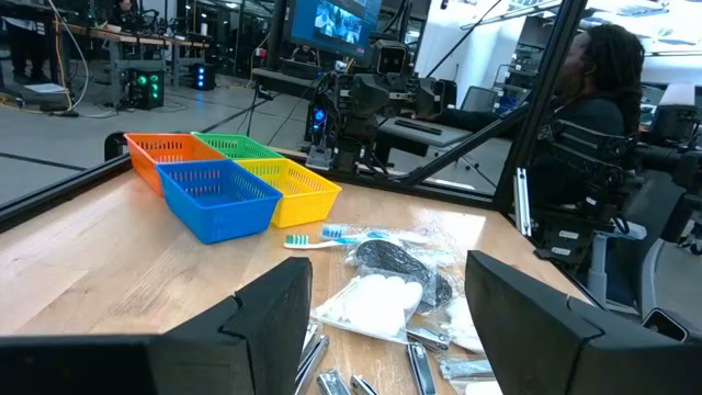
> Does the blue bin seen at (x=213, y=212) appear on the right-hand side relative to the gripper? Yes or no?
no
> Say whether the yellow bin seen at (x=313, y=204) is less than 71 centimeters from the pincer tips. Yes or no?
yes
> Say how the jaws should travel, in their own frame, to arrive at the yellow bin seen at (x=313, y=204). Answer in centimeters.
left 7.2 centimeters, down 12.9 centimeters, forward 39.6 centimeters
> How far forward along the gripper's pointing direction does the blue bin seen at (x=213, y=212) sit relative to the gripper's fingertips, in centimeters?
approx. 28.3 centimeters
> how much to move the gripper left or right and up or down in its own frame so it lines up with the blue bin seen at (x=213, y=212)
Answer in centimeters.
left 17.4 centimeters, down 9.6 centimeters
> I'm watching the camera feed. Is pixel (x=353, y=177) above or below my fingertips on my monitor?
above
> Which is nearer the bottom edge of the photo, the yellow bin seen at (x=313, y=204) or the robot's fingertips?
the robot's fingertips
